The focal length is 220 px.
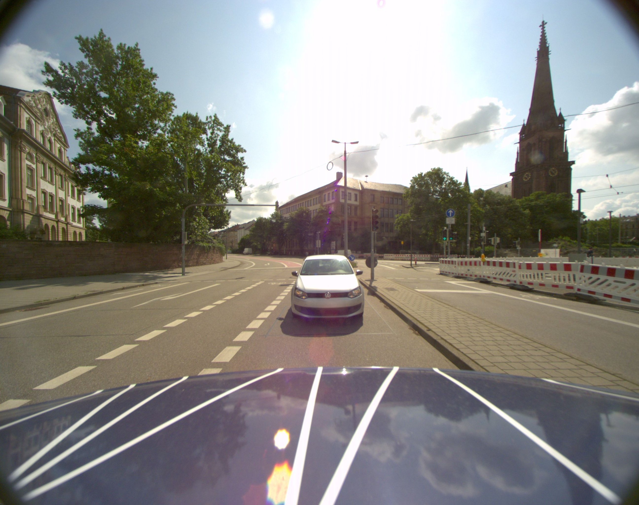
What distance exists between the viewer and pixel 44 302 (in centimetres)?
786

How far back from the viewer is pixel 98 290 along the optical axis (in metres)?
10.1

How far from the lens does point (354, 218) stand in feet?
214

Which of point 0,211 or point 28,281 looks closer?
point 28,281

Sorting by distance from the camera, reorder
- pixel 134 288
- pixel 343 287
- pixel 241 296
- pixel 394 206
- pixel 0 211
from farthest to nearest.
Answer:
pixel 394 206
pixel 0 211
pixel 134 288
pixel 241 296
pixel 343 287

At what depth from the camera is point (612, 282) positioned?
6.24 metres

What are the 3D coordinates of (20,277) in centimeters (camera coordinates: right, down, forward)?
(-1673, 125, 1249)

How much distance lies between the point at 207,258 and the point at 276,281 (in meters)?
17.6

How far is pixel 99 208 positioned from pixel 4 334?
53.3ft

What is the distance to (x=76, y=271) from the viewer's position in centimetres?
1442

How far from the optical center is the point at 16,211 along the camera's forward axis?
25.5 m

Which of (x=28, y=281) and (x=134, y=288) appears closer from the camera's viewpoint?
(x=134, y=288)

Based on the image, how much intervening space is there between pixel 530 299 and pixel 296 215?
200 ft

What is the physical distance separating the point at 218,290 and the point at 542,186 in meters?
111

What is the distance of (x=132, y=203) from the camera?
71.3 feet

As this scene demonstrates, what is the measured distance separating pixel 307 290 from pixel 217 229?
135 feet

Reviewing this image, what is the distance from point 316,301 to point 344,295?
1.98ft

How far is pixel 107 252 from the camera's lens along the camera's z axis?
15885 millimetres

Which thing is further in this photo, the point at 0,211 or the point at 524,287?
the point at 0,211

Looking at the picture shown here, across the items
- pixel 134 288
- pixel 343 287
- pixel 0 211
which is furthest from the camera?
pixel 0 211

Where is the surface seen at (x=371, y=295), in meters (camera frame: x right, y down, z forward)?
(1.80, 1.45, 8.00)

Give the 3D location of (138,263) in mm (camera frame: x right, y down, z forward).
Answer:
(-14495, 678, 17820)

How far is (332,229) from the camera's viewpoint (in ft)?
177
